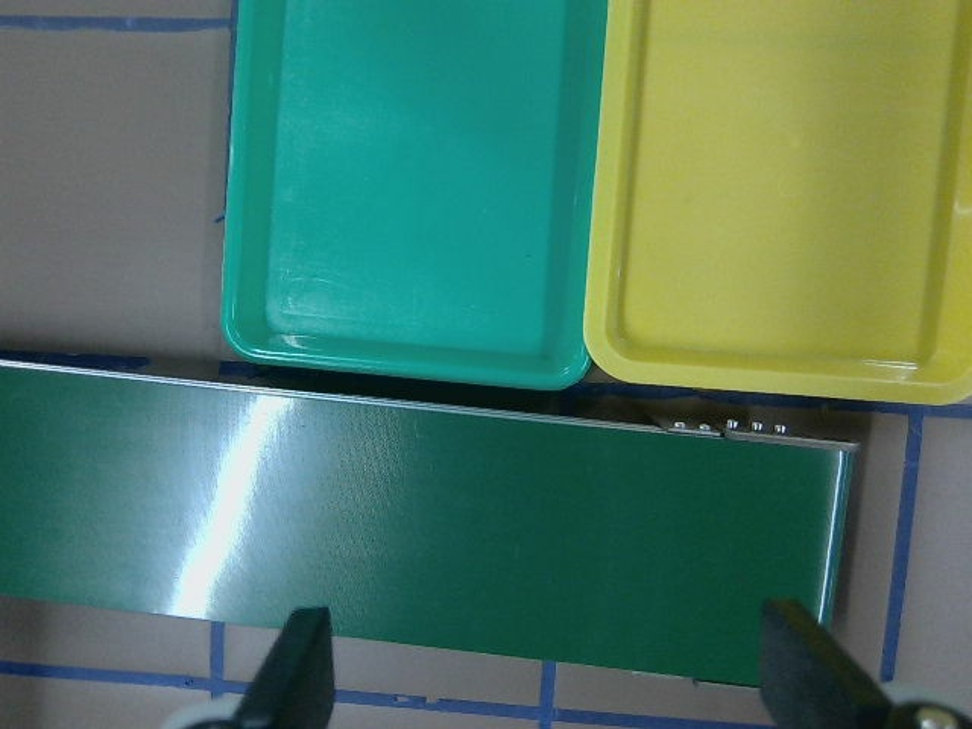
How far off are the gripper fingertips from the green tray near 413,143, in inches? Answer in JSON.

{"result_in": 15.3}

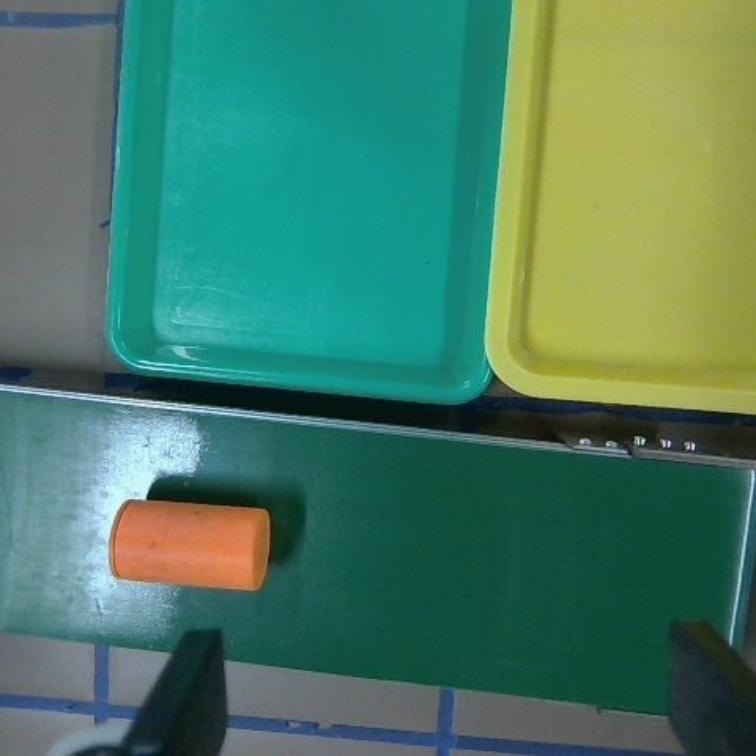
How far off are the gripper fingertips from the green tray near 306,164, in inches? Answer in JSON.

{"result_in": 15.0}

